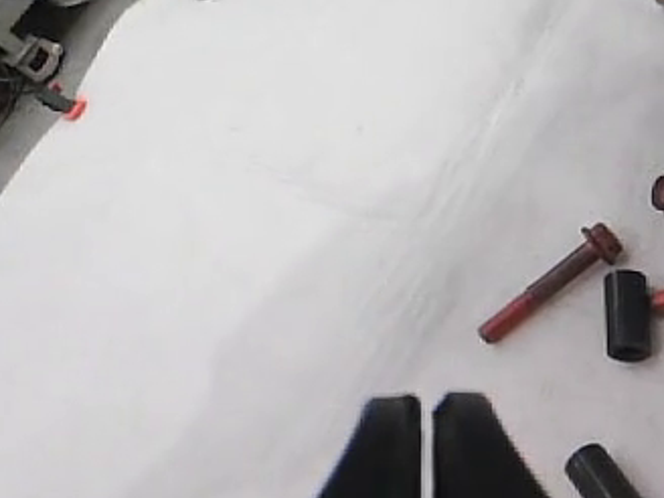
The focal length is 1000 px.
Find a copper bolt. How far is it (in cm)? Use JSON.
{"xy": [600, 247], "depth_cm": 41.6}
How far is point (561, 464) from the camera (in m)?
0.391
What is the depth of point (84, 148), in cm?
71.5
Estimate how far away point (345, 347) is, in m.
0.481
